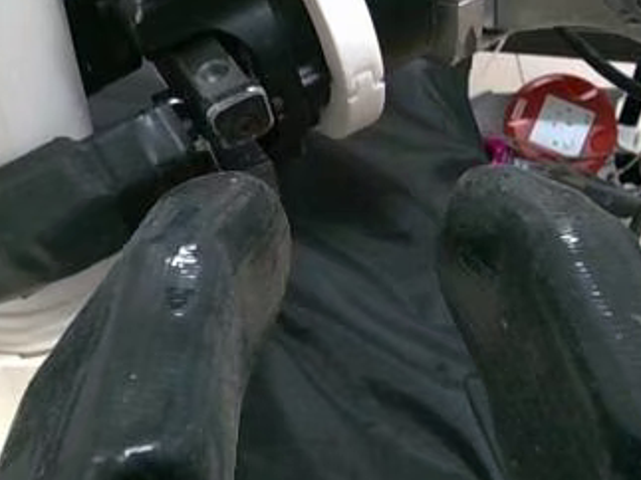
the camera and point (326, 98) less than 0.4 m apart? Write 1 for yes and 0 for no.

1

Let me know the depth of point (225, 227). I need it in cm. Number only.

8.0

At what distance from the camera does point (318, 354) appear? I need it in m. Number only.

0.239

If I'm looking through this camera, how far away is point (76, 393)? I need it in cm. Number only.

6.2

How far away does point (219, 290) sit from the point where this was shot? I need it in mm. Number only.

71

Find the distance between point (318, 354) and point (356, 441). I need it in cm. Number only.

2.9

